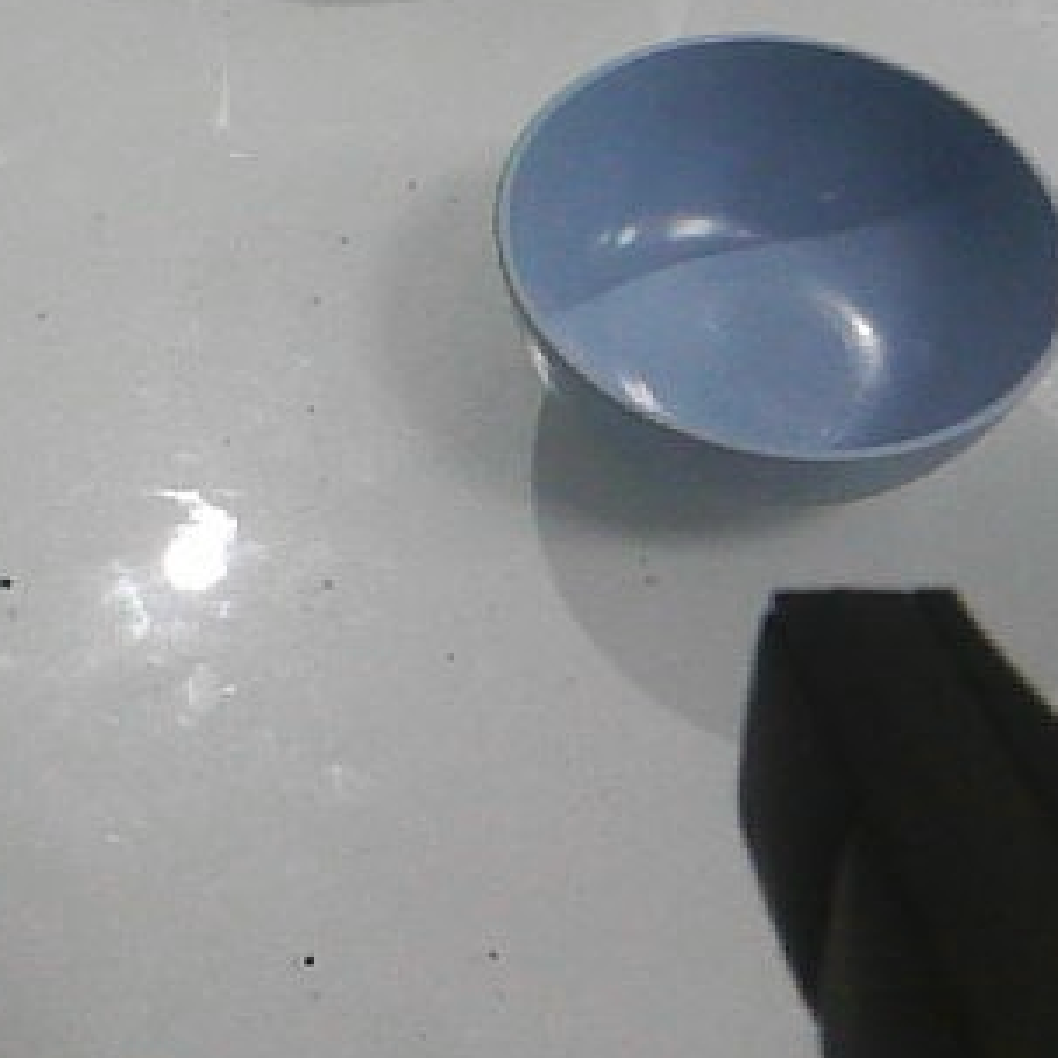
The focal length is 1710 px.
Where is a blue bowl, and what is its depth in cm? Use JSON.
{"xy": [787, 267], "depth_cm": 46.0}
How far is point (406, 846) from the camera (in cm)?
36.9
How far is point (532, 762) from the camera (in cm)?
38.0
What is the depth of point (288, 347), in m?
0.46
